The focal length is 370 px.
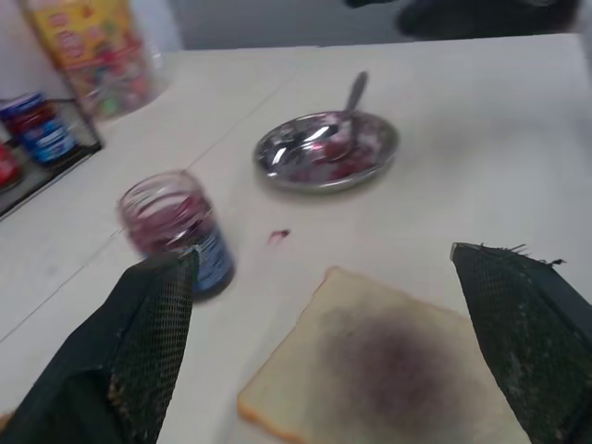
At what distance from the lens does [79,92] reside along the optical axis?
52.3cm

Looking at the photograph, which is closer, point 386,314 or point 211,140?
point 386,314

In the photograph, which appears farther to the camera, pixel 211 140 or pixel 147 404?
pixel 211 140

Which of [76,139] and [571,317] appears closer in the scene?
[571,317]

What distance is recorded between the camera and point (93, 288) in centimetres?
28.7

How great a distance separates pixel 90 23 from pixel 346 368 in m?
0.544

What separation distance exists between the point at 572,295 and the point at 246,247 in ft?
0.801

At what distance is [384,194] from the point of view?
31.3cm

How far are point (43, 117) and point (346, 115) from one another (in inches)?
13.92

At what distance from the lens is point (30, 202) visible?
411mm

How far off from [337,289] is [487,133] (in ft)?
0.787

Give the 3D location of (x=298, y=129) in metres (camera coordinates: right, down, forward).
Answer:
(0.002, -0.100, 0.386)

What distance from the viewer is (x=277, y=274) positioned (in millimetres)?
266

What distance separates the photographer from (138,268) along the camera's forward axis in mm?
78

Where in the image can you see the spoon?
[346,110]

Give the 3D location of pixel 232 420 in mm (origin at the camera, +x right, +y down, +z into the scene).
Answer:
(-34, 103, 192)

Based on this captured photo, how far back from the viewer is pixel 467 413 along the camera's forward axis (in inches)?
6.45

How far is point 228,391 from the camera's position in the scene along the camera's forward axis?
0.204 m
